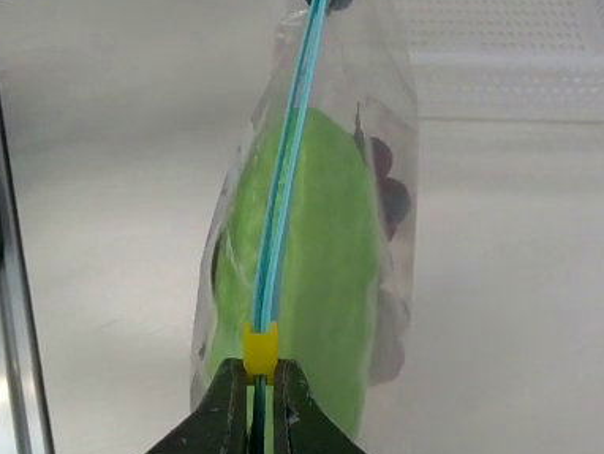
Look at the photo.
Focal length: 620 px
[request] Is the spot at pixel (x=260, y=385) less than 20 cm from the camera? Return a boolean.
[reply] true
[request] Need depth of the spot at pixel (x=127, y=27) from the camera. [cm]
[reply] Roughly 64.1 cm.
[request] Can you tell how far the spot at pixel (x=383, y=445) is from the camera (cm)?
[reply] Maybe 41.4 cm.
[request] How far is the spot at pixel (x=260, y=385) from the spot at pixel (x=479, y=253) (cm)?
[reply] My estimate is 40.2 cm.
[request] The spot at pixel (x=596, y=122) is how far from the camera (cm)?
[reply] It's roughly 57.9 cm from the lens.
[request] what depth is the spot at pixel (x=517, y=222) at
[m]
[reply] Looks like 0.519 m.
